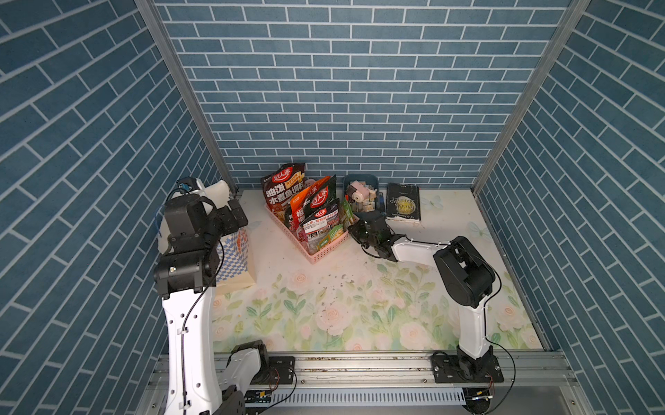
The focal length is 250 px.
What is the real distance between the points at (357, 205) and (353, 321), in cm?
48.7
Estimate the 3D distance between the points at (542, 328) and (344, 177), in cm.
94.2
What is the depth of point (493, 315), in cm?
86.5
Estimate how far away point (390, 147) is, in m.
1.09
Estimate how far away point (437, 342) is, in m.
0.81
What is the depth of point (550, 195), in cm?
82.9
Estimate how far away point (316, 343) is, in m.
0.81
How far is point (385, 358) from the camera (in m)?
0.79
